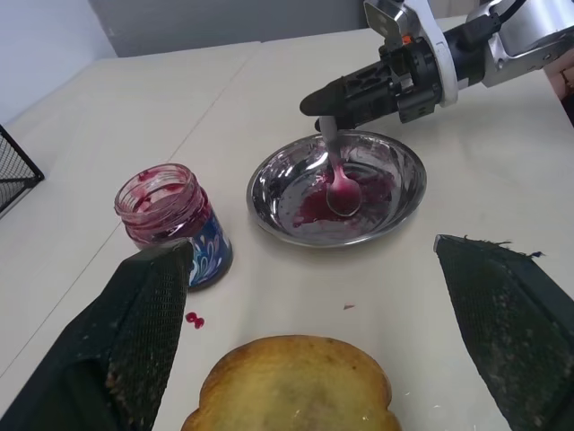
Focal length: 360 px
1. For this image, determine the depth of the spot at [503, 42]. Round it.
roughly 25 cm
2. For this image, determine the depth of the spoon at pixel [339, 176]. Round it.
roughly 30 cm
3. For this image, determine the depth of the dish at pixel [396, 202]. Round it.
roughly 27 cm
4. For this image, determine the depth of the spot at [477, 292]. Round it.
roughly 8 cm
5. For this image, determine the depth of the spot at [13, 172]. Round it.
roughly 45 cm
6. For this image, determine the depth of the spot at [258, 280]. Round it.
roughly 25 cm
